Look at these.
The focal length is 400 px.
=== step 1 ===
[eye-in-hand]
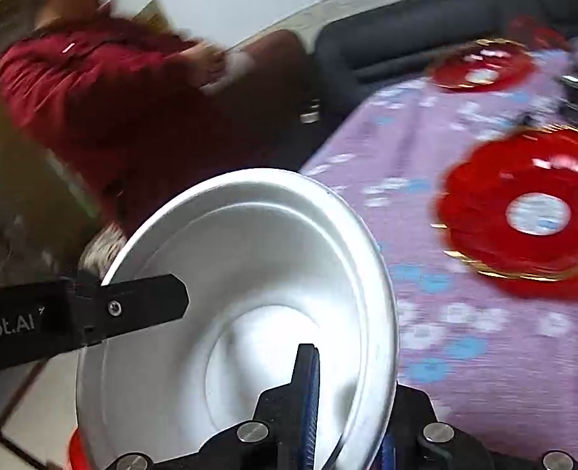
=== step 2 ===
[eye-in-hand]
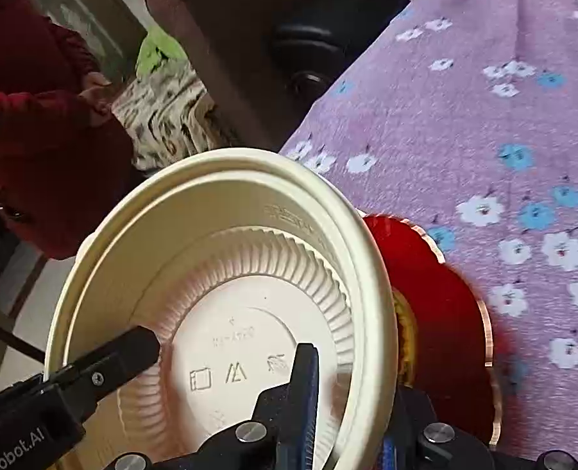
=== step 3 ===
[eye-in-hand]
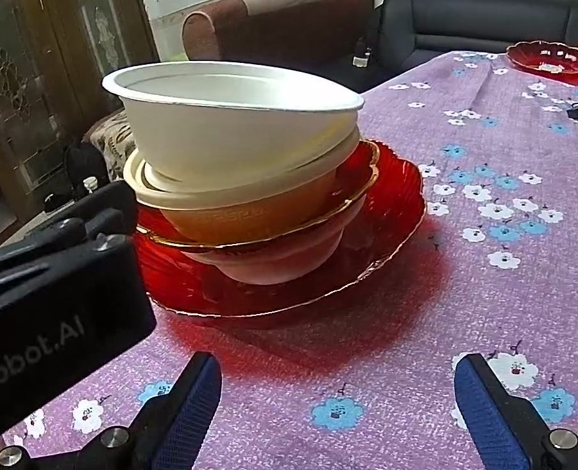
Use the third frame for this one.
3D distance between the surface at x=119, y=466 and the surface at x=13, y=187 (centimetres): 319.2
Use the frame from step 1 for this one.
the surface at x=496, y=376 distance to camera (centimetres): 18.5
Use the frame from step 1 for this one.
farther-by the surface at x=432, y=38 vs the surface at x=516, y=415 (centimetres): 111.4
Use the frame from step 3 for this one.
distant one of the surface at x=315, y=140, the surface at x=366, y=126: surface at x=366, y=126
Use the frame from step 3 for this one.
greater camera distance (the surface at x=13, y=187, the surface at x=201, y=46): surface at x=13, y=187
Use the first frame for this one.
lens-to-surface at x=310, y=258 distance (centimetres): 13.5
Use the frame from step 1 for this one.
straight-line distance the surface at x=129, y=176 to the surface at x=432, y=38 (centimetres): 118.1
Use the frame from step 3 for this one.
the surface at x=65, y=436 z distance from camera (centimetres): 18.1
